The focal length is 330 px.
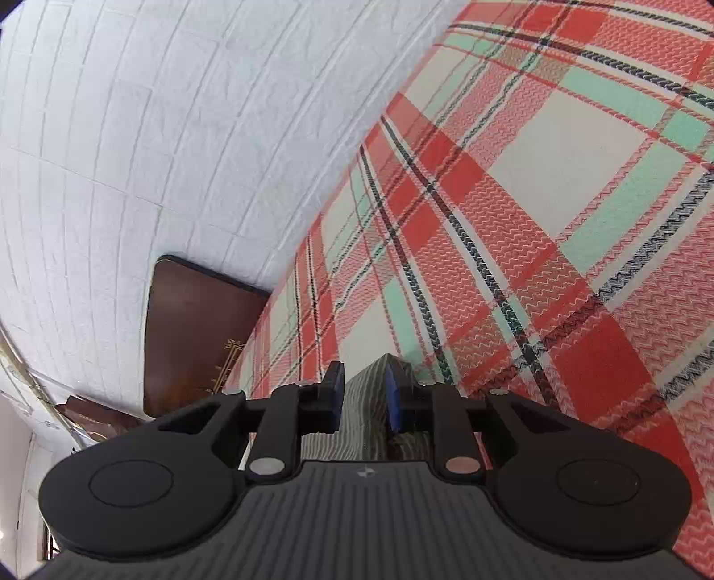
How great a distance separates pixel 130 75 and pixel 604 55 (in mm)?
557

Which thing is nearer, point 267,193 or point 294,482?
point 294,482

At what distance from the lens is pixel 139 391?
2.995ft

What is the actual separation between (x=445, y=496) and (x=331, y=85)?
47.4 cm

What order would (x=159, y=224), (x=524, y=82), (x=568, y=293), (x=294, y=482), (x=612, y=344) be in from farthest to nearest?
(x=159, y=224), (x=524, y=82), (x=568, y=293), (x=612, y=344), (x=294, y=482)

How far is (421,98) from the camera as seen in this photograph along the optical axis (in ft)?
0.977

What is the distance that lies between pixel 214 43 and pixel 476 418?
49.9cm

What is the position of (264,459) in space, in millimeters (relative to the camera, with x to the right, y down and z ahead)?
(-21, 34, 59)

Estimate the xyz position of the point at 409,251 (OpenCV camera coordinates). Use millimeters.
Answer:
(32, -29, 251)

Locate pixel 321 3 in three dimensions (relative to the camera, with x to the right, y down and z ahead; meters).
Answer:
(-0.059, -0.367, 0.311)

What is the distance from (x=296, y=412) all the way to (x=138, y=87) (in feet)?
1.732

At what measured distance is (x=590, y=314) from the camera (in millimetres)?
115

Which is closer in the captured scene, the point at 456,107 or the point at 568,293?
the point at 568,293

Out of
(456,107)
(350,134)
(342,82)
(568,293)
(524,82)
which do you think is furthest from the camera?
(350,134)

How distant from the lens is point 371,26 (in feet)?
1.115

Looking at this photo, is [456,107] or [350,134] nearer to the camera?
[456,107]

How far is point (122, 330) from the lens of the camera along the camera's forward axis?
698mm

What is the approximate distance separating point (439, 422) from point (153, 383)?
1065 millimetres

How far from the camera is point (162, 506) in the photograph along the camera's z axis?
0.131 ft

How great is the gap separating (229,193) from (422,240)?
387 millimetres

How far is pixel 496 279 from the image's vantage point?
0.169 m

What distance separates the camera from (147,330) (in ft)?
2.252

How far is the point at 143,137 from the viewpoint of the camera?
0.398 m
